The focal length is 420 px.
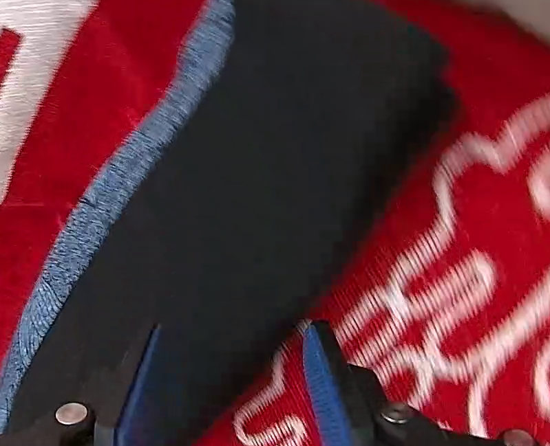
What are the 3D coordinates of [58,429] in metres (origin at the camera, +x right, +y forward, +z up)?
(-0.042, 0.068, -0.041)

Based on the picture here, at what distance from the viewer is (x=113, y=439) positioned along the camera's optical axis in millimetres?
69

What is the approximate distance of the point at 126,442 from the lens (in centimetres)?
7.2

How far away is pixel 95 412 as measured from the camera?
2.95 inches

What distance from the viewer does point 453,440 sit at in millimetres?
74

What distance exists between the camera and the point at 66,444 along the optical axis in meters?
0.065

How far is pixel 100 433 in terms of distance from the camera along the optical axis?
0.070m

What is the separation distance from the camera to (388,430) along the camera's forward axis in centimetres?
7.5

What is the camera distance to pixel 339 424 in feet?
0.266

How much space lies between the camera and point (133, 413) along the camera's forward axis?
3.09 inches
